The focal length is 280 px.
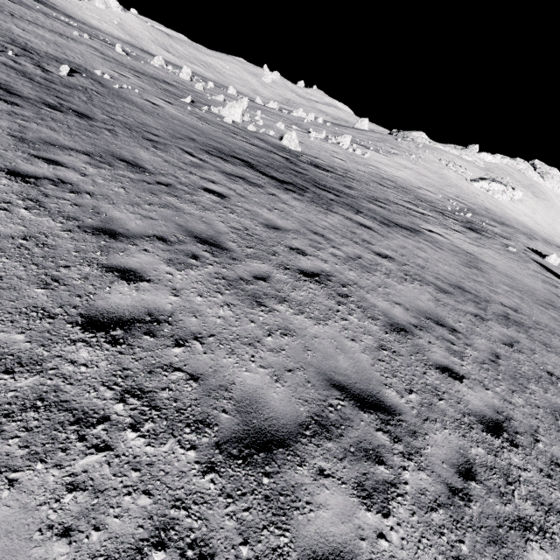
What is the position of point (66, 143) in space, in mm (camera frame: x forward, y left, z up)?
(7152, 5442, 3498)

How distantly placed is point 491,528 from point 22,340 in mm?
5298

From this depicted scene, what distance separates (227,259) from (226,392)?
114 inches

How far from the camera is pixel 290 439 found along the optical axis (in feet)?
9.86

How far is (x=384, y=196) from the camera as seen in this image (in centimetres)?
2105

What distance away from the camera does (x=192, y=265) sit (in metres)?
4.90

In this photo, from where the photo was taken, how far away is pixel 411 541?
2645 mm

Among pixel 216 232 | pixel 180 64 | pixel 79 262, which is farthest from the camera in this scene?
pixel 180 64

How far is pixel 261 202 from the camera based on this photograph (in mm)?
9148

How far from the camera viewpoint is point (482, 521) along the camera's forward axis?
3.07 meters

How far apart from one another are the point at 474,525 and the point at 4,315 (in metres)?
5.45

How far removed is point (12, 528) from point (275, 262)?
5.03 metres

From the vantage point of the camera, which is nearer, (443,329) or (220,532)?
(220,532)

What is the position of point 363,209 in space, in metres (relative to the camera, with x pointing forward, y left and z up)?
(14.66, -4.38, 3.69)

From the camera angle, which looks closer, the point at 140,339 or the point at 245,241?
the point at 140,339

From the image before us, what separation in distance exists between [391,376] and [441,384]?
1075 mm

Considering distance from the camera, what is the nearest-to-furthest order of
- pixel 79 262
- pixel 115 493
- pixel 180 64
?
pixel 115 493 → pixel 79 262 → pixel 180 64

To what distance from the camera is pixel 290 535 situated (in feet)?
7.66

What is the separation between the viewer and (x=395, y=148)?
160ft

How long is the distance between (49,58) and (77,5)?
7573cm

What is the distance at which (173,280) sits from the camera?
4.39 m

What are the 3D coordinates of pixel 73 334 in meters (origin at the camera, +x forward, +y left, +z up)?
(3.04, 2.24, -0.59)

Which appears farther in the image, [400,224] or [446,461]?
[400,224]
